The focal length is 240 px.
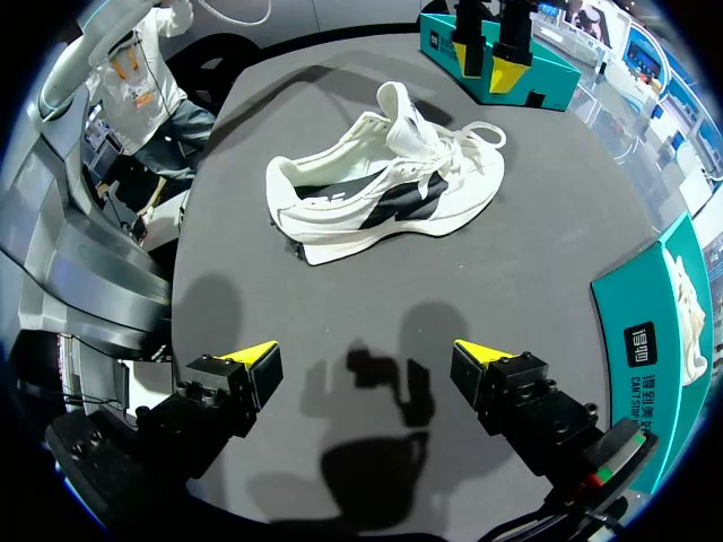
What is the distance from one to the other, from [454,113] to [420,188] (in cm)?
27.7

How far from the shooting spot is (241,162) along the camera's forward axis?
0.378m

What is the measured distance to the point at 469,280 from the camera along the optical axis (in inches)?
9.96

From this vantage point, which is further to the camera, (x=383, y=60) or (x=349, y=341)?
(x=383, y=60)

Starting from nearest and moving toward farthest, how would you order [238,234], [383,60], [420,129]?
1. [420,129]
2. [238,234]
3. [383,60]

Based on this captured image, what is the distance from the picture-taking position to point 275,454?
0.648 feet

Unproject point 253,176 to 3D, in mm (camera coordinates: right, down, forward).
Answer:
(-186, -142, 356)

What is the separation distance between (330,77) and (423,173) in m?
0.480

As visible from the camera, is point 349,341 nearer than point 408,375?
No

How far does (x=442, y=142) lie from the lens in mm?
218

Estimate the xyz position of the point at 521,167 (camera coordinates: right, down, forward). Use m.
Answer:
(0.255, -0.151, 0.306)

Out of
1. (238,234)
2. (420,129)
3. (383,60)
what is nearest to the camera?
(420,129)

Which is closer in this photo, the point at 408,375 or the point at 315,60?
the point at 408,375

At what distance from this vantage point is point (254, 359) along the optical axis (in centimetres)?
8.3

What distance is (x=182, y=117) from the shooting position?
71.7 centimetres

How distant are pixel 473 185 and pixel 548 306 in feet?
0.574

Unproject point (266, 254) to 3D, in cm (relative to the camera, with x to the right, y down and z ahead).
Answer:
(-12.8, -0.8, 29.6)

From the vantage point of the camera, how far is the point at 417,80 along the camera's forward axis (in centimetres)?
42.6

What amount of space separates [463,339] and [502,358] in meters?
0.170

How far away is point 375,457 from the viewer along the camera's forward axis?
190mm

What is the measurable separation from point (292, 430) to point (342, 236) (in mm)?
227

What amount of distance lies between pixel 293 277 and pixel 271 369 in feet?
0.636

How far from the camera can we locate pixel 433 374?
8.69 inches
